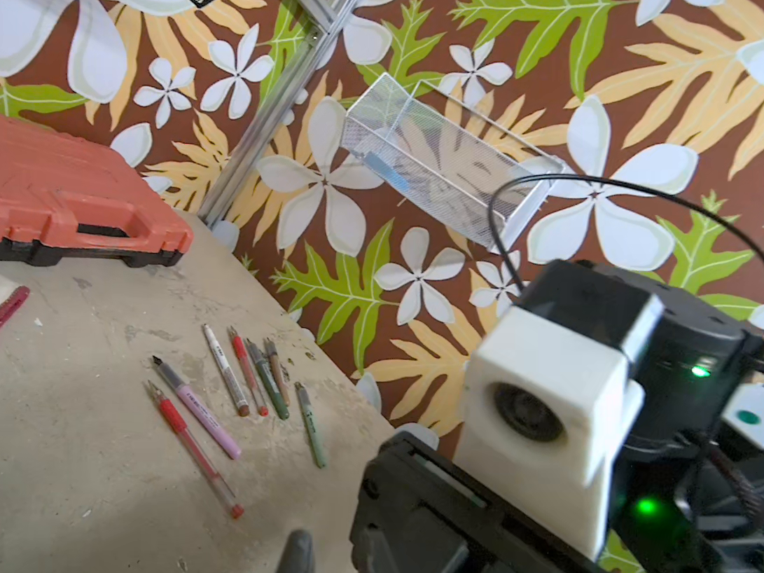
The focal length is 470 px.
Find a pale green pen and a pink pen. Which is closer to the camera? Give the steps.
Pale green pen: at (305, 405), depth ≈ 56.8 cm
Pink pen: at (184, 391), depth ≈ 43.9 cm
Comparison: 43.9 < 56.8
Closer: pink pen
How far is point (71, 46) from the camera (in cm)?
54.0
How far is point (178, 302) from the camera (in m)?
0.569
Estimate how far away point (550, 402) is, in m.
0.106
